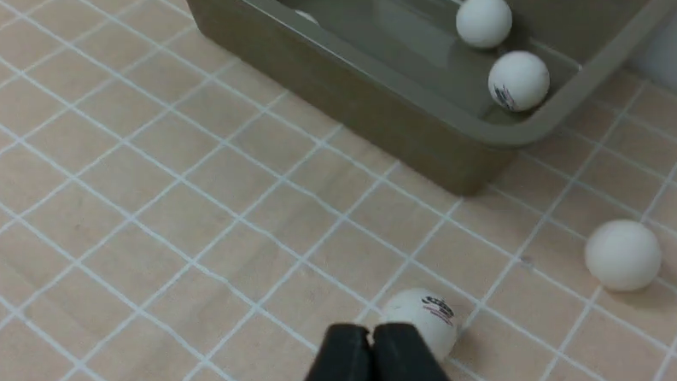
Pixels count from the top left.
(1) Camera-to-spot at (454, 305) range? Round it. Use a full sentence.
Solution: From the lens, the spot at (454, 305) is about 43 centimetres away.
(2) Let me know whether the spot at (344, 223) is farther from the camera than 20 centimetres. Yes or no?
Solution: Yes
(3) In the actual world, the spot at (596, 32) is how far from the spot at (454, 305)? Round it. Use a full sentence.
Solution: As the crow flies, the spot at (596, 32) to the spot at (454, 305) is 24 centimetres.
(4) From the camera's point of view, is the spot at (107, 352) more than 30 centimetres away? Yes or no?
Solution: Yes
